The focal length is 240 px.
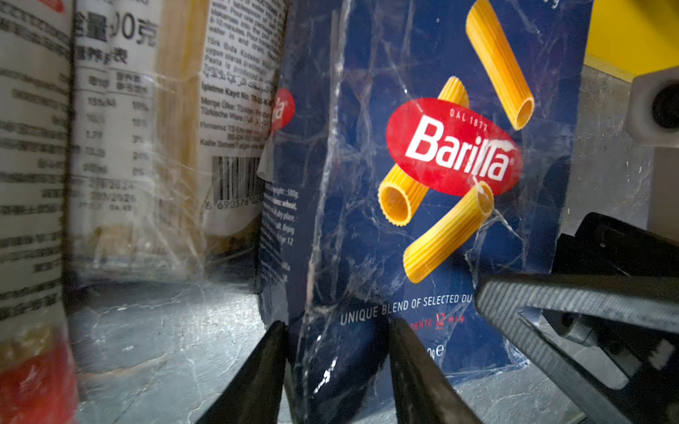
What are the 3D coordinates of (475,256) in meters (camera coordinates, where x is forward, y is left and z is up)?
(0.120, -0.069, -0.026)

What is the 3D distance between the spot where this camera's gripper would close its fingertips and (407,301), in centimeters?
3.2

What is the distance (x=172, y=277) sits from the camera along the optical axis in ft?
0.297

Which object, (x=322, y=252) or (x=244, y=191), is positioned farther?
(x=244, y=191)

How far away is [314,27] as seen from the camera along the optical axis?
0.259 feet

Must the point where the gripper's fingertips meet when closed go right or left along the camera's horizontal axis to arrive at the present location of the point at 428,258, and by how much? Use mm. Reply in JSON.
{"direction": "right", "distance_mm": 40}

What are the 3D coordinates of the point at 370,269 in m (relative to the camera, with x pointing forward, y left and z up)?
(0.089, -0.012, -0.024)

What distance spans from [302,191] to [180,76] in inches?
2.27

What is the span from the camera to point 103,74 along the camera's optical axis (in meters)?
0.077

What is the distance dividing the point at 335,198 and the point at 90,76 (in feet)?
0.277

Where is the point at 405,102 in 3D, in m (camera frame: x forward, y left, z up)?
(0.089, -0.025, 0.035)

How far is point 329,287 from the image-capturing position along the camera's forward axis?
0.262ft

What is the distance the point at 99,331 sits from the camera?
0.352ft

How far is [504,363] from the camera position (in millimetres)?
128

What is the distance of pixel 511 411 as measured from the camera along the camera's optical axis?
26.0cm

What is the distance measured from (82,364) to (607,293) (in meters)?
0.210

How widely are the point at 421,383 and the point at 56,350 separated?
122 millimetres

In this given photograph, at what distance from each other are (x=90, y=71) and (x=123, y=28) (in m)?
0.017

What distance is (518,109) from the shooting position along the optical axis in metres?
0.120

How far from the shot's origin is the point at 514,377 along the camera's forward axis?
256mm

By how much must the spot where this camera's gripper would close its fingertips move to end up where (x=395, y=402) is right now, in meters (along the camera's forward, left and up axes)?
(-0.004, -0.022, -0.020)

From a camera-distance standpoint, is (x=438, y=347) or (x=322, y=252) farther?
(x=438, y=347)

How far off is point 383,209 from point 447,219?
0.037 metres

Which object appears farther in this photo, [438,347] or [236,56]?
[438,347]

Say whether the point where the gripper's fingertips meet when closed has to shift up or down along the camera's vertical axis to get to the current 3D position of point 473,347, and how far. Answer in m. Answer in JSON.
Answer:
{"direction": "down", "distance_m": 0.018}
